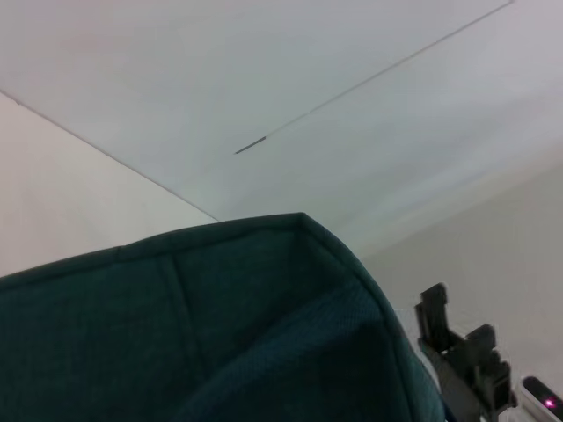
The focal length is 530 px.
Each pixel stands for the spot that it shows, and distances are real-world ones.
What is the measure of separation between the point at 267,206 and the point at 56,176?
18.68 inches

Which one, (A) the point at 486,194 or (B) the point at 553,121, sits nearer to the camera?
(B) the point at 553,121

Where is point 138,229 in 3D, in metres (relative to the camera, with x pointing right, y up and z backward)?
(-0.141, -0.016, -0.551)

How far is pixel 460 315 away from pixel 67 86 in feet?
4.714

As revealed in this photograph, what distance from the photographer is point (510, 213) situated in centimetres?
163.5

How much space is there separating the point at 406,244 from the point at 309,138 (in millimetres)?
1050

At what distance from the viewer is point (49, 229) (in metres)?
0.398

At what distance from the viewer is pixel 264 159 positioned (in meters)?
0.724

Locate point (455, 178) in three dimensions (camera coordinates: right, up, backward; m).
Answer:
(0.407, 0.081, -1.226)

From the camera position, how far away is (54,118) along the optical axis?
0.475 m

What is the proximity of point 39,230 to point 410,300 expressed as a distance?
141.7 centimetres

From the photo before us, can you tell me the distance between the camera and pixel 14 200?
1.229 feet

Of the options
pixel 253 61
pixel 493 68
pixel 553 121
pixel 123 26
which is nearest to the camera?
pixel 123 26

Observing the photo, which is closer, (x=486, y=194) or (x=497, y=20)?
(x=497, y=20)

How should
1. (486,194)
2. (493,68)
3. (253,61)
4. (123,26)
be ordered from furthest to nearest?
(486,194), (493,68), (253,61), (123,26)

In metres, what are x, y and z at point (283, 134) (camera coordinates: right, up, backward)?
(0.010, 0.100, -0.683)

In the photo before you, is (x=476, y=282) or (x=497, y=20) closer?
(x=497, y=20)

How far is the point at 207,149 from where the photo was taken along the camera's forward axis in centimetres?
63.4

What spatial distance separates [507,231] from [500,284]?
0.160 m

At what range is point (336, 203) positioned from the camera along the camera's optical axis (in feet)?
3.391

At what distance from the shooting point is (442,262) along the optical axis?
165.3cm

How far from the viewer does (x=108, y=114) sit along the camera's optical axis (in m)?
0.502

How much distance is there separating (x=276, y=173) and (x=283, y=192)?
0.086 meters
